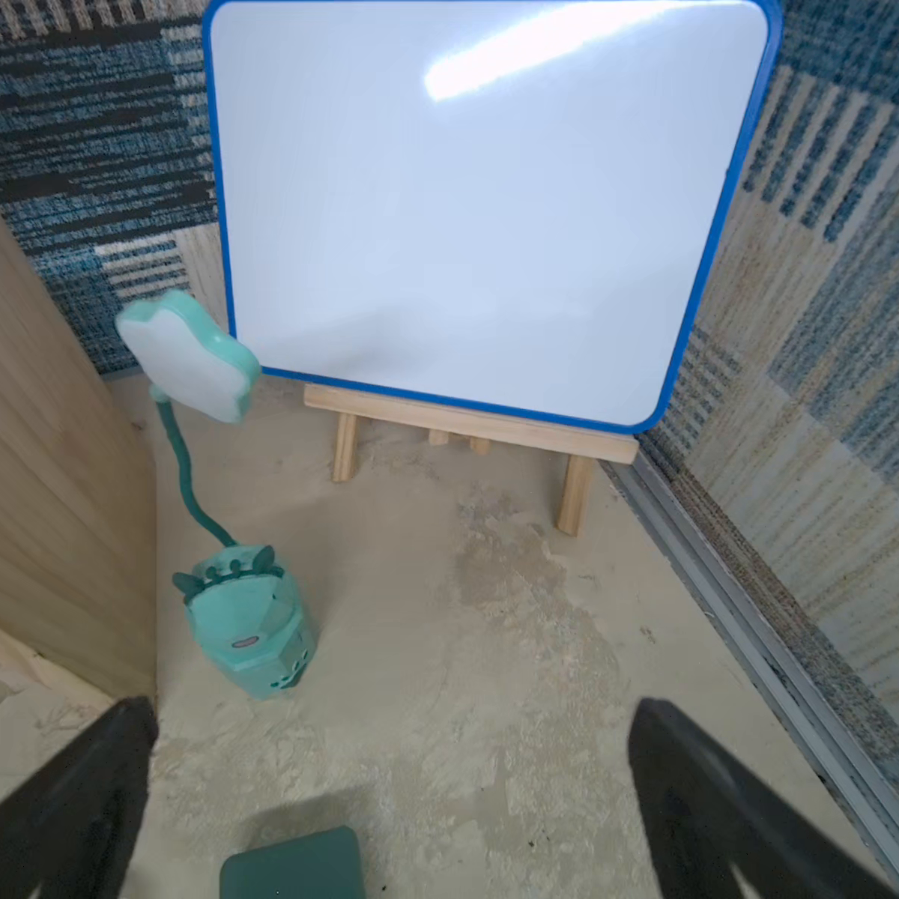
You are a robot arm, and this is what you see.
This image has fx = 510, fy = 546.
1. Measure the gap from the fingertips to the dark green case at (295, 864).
about 221 mm
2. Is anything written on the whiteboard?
No, it's blank
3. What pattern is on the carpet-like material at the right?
Patchwork of stripes and blocks
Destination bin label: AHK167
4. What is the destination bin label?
AHK167
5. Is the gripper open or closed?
The gripper is open.
